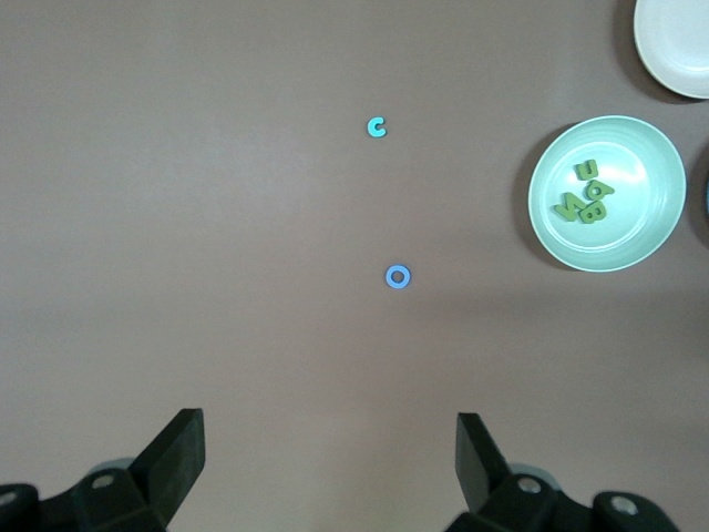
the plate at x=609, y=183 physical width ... 20 cm.
